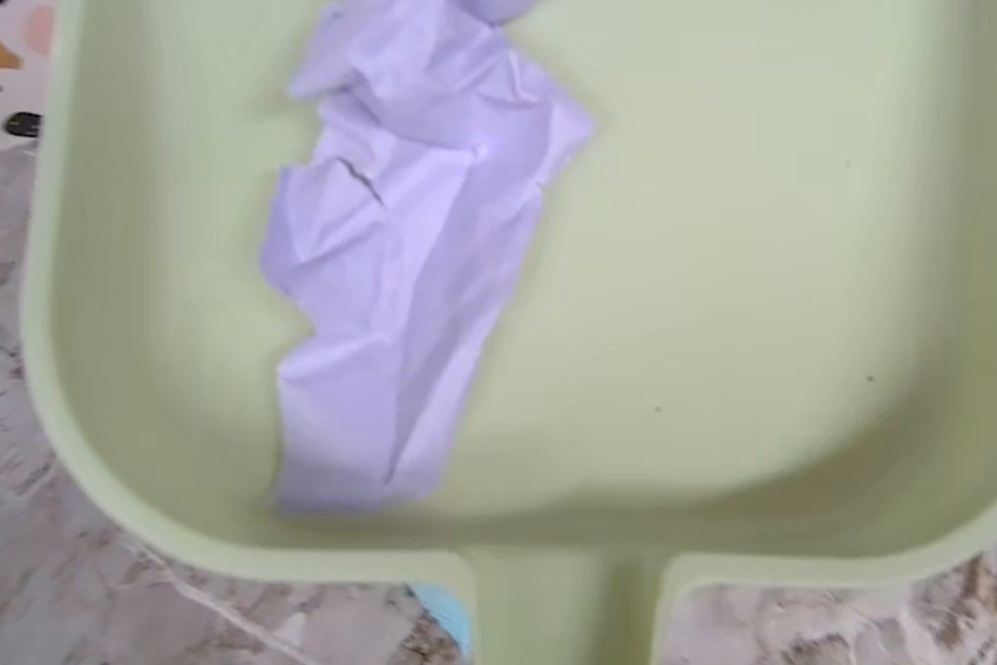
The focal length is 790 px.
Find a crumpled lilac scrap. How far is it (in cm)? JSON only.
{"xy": [431, 150], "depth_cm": 11.5}
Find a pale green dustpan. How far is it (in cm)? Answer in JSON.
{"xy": [782, 209], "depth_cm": 11.8}
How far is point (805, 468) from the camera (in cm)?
11.0
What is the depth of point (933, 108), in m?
0.118
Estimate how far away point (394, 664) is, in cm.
43.9
